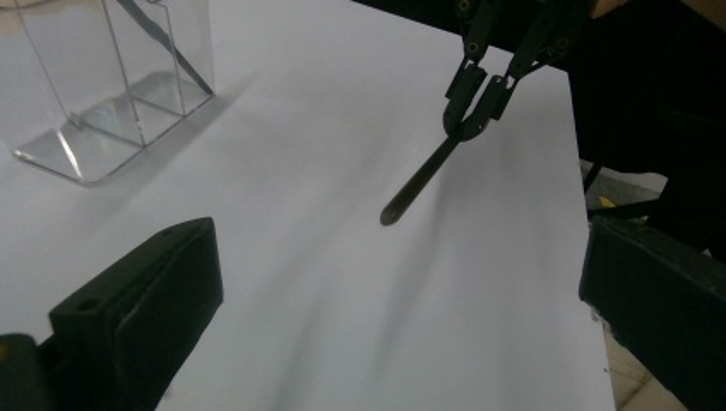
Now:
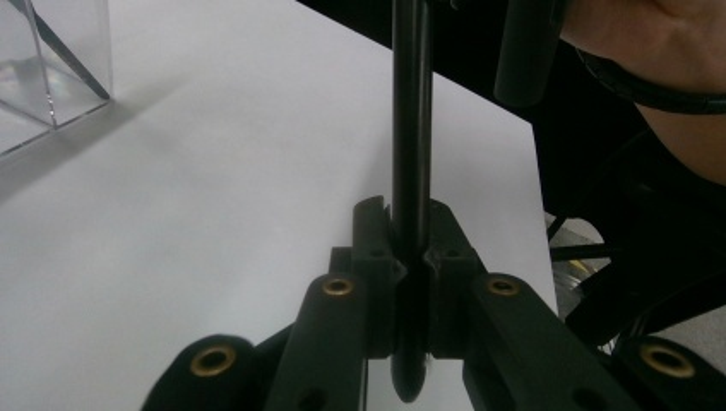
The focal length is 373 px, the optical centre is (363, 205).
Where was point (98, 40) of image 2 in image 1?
[204, 50]
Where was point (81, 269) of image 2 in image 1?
[217, 204]
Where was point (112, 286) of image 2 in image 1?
[237, 213]
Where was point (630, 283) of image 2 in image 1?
[687, 212]
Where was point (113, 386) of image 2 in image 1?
[250, 268]
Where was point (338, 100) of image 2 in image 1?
[381, 73]
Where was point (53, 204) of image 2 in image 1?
[193, 166]
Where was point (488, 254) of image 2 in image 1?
[522, 184]
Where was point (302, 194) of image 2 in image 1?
[358, 148]
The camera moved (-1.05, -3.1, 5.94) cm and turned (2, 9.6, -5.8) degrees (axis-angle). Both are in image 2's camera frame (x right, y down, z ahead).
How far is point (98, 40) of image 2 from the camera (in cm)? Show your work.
Same point in image 1: (204, 50)
Lens distortion: small
Without the rotation = (204, 50) rotated by (-2, -9.6, 5.8) degrees = (145, 33)
Disparity in x = 145 - 98 = 47 px
Pixels from centre = 145 - 363 = -218 px
Depth = (focal length * move right - pixels from centre * move ahead) / disparity = (373 * (-1.05) - (-218) * 5.94) / 47 = (-391.65 - (-1294.92)) / 47 = 903.27 / 47 = 19.2 cm
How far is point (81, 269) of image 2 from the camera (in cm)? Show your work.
Same point in image 1: (217, 204)
Lens distortion: small
Without the rotation = (217, 204) rotated by (-2, -9.6, 5.8) degrees = (139, 198)
Disparity in y = 198 - 269 = -71 px
Pixels from centre = 198 - 205 = -7 px
Depth = (focal length * move down - pixels from centre * move ahead) / disparity = (373 * (-3.1) - (-7) * 5.94) / (-71) = (-1156.3 - (-41.58)) / (-71) = -1114.72 / (-71) = 15.7 cm
